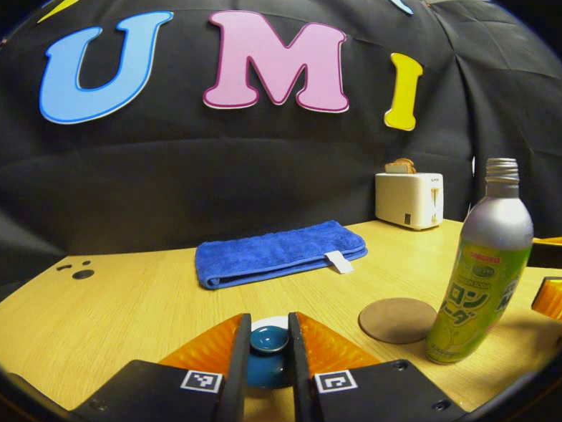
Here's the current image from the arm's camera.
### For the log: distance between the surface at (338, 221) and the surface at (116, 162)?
23.9 inches

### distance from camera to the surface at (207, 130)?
18.1 inches

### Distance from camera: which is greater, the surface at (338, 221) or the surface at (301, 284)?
the surface at (338, 221)

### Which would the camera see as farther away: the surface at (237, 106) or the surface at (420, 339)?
the surface at (237, 106)

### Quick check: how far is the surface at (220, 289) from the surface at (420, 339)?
11.1 inches

